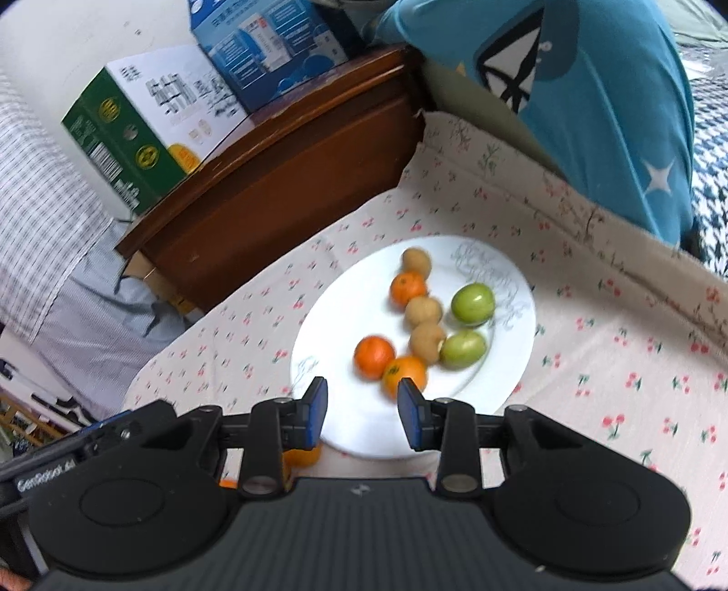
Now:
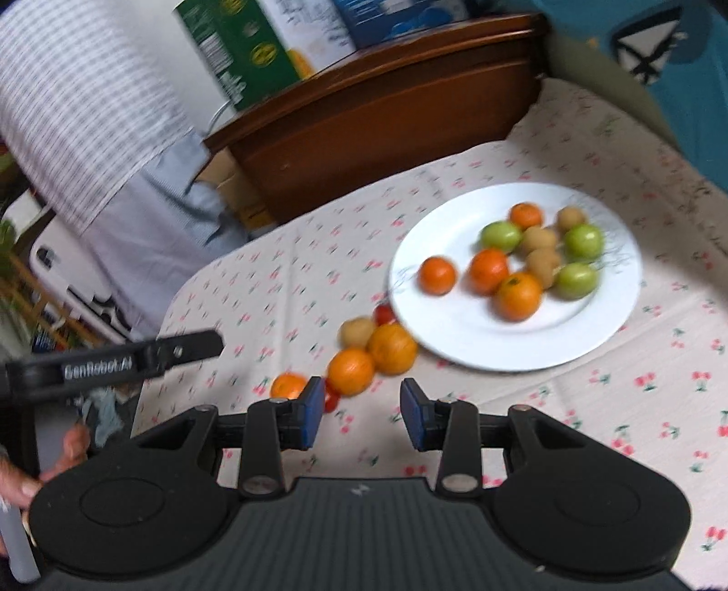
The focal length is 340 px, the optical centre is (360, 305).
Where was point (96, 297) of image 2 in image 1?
[59, 399]
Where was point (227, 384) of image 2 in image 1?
hidden
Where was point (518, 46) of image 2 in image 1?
[393, 85]
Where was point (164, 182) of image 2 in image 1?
[94, 284]
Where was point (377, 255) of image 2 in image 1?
[283, 343]
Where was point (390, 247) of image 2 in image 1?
[293, 333]
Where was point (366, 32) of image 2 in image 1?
[253, 94]
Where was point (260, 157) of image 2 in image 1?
[169, 253]
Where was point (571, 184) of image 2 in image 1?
[463, 226]
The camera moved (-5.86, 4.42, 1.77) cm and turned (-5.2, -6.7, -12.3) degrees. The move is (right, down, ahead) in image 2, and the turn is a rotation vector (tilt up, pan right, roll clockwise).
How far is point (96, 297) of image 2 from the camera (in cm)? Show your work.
Same point in image 1: (59, 399)
Lens distortion: too large to triangulate
Depth ≈ 70.0 cm
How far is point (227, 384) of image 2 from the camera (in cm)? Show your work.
Same point in image 1: hidden, so can't triangulate
Depth ≈ 29.9 cm
